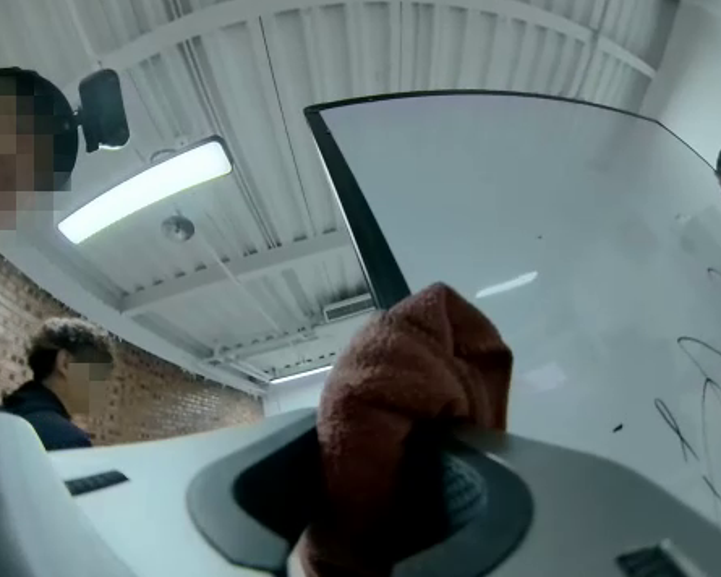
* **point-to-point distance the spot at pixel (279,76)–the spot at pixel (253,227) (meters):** 1.10
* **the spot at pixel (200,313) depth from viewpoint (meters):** 2.41
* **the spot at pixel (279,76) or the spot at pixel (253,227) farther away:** spot at pixel (253,227)
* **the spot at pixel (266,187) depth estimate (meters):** 1.56
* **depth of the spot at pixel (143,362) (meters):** 1.91
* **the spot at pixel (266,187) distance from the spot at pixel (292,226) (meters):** 0.42
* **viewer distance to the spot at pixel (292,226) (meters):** 1.92
